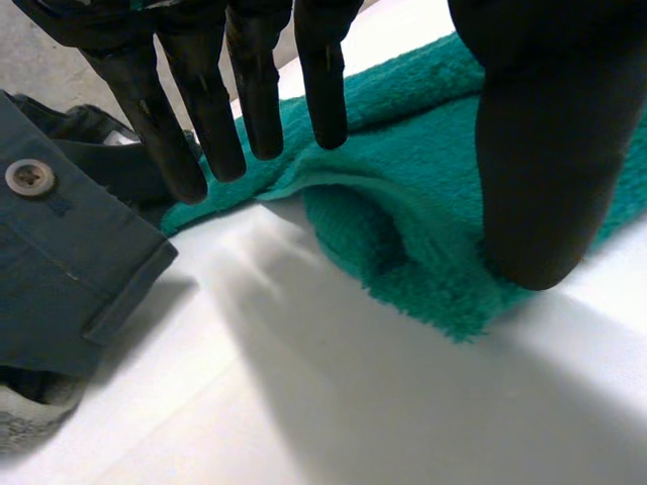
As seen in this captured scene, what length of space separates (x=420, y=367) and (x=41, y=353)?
0.16 m

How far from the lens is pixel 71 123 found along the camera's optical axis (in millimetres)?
325

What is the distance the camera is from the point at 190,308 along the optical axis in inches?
8.05

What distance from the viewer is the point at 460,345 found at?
0.13 m

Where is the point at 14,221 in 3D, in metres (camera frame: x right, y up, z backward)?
(-0.133, 0.010, -0.169)

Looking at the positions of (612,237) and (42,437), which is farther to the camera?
(42,437)

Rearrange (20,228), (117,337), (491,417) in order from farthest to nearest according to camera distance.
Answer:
(117,337) > (20,228) > (491,417)

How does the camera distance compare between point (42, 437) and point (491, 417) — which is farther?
point (42, 437)

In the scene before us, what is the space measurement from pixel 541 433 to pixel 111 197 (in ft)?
0.63

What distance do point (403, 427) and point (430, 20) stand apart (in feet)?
1.36

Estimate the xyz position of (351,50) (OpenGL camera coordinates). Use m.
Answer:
(0.033, 0.241, -0.485)

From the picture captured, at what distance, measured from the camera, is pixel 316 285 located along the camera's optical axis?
0.18 m

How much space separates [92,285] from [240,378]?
0.267ft

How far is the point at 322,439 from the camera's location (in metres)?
0.13

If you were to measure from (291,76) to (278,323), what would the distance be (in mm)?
466

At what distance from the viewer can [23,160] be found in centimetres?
17.6

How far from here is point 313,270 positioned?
188 mm

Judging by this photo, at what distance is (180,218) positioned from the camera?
281 mm

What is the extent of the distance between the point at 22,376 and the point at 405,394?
17.1cm

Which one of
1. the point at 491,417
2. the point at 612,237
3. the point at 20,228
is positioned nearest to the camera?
the point at 491,417

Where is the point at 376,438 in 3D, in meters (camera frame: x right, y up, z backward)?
(0.016, -0.059, -0.122)

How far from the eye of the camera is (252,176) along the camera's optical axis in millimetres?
254
